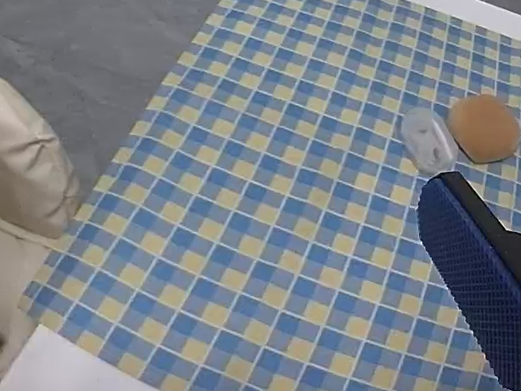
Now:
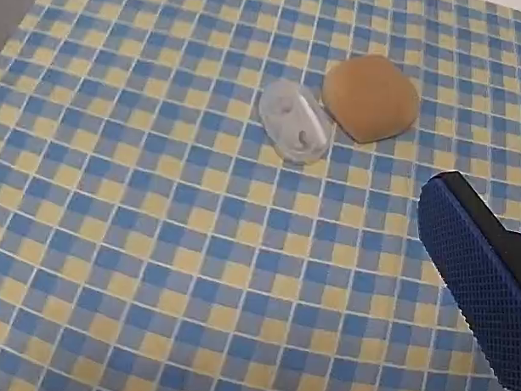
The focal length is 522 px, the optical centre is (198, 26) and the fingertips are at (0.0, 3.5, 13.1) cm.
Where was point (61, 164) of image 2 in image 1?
[238, 159]
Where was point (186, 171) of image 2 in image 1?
[343, 173]
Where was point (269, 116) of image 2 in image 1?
[409, 134]
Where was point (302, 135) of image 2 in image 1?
[435, 151]
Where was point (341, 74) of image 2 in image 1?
[462, 108]
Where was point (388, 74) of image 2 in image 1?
[499, 111]
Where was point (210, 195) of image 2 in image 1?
[362, 194]
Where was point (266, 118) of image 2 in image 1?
[406, 136]
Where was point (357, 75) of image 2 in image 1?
[474, 110]
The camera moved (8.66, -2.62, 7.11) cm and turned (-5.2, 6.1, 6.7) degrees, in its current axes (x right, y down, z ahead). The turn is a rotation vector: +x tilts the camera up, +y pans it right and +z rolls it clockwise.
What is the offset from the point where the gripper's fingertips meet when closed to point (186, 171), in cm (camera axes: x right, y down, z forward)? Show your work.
In image 1: (343, 173)
Lens distortion: too large to triangulate
Depth by eye ≈ 31.9 cm
Right of the camera ≈ -0.8 cm
Down from the camera ≈ 9.1 cm
Offset = (right, down, depth) - fingertips = (-0.8, 9.1, 31.9) - (0.0, 3.5, 13.1) = (-0.8, 5.6, 18.8) cm
Is that point where the fingertips would close? no
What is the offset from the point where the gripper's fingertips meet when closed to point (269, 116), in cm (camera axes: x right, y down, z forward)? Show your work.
In image 1: (409, 134)
Lens distortion: too large to triangulate
Depth by eye ≈ 33.5 cm
Right of the camera = (x - centre x) · depth / focal length = (269 - 198) · 33.5 / 522 = 4.6 cm
Down from the camera = (y - centre y) · depth / focal length = (116 - 26) · 33.5 / 522 = 5.8 cm
Offset = (right, down, depth) - fingertips = (4.6, 5.8, 33.5) - (0.0, 3.5, 13.1) = (4.6, 2.3, 20.4) cm
Is that point where the fingertips would close? no
